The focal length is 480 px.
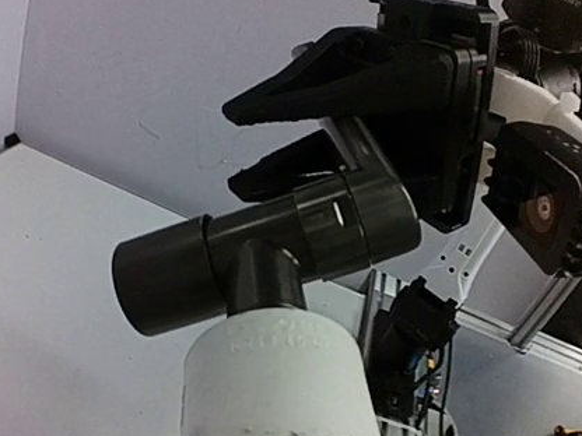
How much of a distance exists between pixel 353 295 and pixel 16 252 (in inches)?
20.75

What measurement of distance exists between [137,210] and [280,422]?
746 mm

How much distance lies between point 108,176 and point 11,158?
0.621 feet

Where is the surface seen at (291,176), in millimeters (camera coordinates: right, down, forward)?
(0, -15, 173)

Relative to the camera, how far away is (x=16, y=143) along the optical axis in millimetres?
836

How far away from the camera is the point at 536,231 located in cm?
13.6

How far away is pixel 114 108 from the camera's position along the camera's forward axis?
30.11 inches

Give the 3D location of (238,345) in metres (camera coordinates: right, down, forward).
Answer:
(-0.010, 0.024, 0.087)

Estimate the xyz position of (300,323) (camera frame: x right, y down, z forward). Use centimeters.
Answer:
(0.2, 2.1, 9.2)

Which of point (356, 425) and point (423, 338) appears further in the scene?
point (423, 338)

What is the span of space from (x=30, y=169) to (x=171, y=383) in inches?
19.27

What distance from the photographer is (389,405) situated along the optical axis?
57.1 centimetres

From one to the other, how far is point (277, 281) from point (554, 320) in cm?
104.8

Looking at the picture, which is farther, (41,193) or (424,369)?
(41,193)

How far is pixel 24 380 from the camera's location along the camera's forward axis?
0.445 meters

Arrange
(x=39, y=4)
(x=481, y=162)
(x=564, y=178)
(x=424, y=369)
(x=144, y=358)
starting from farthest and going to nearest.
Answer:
(x=39, y=4), (x=424, y=369), (x=144, y=358), (x=481, y=162), (x=564, y=178)

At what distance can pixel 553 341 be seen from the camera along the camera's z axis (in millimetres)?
829

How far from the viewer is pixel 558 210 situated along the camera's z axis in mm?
124

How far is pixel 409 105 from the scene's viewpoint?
0.162 meters

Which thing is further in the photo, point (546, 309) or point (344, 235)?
point (546, 309)

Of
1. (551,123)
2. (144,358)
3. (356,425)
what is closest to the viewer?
(356,425)

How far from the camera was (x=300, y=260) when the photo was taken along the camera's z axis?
12.2cm

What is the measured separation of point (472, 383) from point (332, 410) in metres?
0.685
